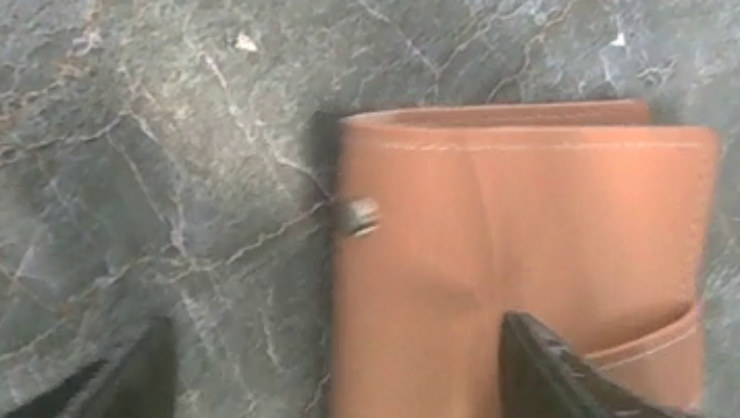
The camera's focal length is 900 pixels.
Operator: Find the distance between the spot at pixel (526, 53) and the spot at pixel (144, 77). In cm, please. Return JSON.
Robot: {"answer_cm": 7.4}
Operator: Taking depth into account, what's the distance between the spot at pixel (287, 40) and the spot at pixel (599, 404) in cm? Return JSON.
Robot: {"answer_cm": 8.1}
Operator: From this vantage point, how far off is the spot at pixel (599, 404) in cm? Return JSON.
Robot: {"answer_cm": 10.3}
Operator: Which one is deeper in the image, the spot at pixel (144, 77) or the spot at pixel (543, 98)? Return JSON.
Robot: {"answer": "spot at pixel (543, 98)"}
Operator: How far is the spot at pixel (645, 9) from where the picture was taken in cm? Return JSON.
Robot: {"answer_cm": 18.5}
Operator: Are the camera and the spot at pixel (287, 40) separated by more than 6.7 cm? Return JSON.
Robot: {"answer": true}
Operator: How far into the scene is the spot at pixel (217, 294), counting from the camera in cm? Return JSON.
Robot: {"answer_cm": 15.4}
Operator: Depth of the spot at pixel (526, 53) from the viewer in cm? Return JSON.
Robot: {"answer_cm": 17.4}
